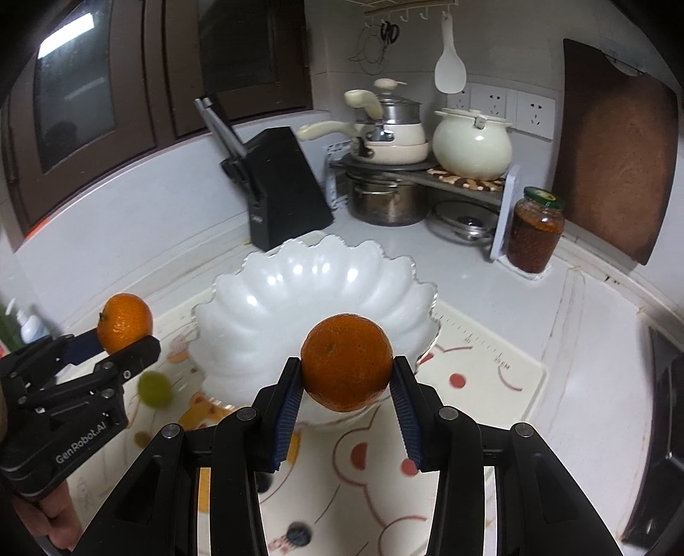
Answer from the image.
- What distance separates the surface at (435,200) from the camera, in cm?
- 56.2 cm
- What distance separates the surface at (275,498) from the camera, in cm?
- 18.7 cm
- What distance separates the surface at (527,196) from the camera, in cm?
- 35.0 cm
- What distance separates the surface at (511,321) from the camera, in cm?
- 33.2 cm
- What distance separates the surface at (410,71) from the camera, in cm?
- 47.0 cm
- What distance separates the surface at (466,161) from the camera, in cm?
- 39.3 cm
